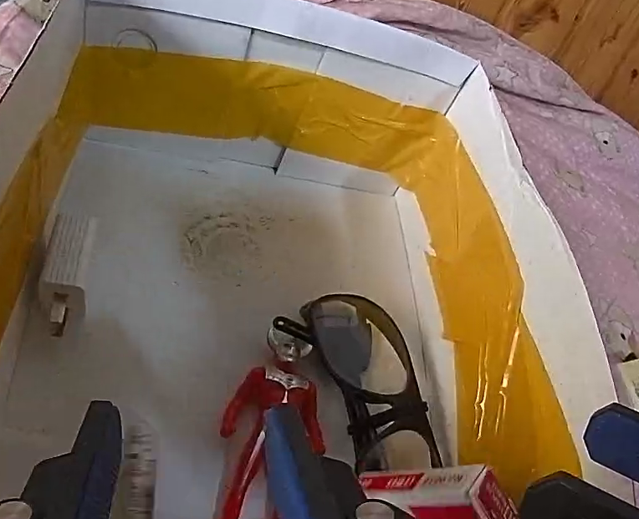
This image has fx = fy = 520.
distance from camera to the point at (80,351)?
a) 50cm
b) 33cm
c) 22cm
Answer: c
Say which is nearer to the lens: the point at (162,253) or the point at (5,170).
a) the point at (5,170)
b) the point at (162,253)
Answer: a
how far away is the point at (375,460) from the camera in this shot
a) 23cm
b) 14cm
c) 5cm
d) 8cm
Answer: a
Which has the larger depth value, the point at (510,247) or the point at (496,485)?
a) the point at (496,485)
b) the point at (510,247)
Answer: b
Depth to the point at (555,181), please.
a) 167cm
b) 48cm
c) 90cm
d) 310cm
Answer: b
